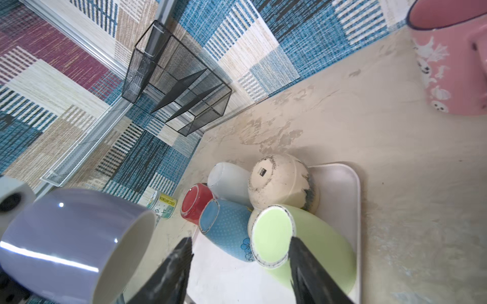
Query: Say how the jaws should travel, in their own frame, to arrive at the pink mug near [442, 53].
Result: right: 0.186 m, up: 0.093 m, forward: 0.119 m
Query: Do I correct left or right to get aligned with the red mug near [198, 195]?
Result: left
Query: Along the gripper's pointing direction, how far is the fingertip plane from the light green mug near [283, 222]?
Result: 0.062 m
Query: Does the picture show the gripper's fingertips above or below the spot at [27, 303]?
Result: above
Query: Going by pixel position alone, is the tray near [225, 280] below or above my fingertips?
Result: below
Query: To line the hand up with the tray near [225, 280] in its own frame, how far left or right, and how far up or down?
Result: left: 0.029 m, down: 0.257 m
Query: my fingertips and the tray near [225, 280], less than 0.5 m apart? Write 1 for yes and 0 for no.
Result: 1
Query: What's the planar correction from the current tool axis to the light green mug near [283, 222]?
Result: right: 0.042 m, down: 0.050 m
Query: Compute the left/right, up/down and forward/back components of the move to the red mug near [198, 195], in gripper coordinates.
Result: left: 0.098 m, down: 0.172 m, forward: 0.243 m
